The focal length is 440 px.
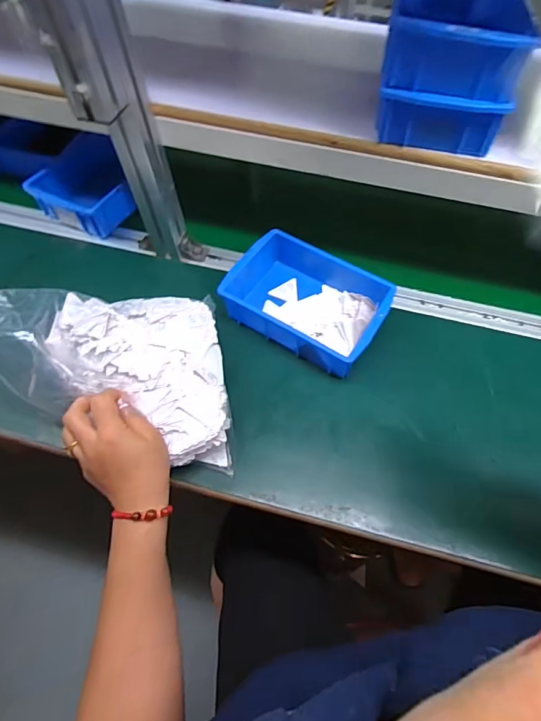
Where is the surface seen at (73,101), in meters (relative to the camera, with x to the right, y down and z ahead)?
(-0.192, -0.256, 0.419)

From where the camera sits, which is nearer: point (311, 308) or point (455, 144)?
point (455, 144)

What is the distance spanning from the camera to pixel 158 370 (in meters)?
0.498

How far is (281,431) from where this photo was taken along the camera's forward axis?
53.9 cm

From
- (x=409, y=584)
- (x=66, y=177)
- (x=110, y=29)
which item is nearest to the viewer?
(x=110, y=29)

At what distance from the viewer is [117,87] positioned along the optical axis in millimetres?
430

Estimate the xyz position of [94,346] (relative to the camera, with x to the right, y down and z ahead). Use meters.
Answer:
(-0.192, -0.019, 0.512)

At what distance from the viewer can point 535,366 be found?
0.548 meters

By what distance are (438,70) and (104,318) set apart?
0.440 meters

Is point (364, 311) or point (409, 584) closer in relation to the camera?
point (364, 311)

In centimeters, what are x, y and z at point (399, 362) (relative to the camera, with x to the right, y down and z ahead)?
(17.5, 0.1, 58.0)

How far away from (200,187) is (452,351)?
0.569 metres

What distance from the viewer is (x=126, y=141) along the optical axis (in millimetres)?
509

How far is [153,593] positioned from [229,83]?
660 millimetres

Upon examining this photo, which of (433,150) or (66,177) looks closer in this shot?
(433,150)

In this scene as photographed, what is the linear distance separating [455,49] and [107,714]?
0.633 meters

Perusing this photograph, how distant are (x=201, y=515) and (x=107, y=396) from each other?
0.426 metres

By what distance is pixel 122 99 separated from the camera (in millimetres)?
443

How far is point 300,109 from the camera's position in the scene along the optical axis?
66.5cm

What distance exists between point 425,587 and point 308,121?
2.949 feet

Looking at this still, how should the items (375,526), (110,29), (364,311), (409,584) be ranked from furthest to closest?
1. (409,584)
2. (364,311)
3. (375,526)
4. (110,29)

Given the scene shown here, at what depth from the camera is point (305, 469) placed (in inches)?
20.54

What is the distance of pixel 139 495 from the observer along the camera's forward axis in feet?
1.478
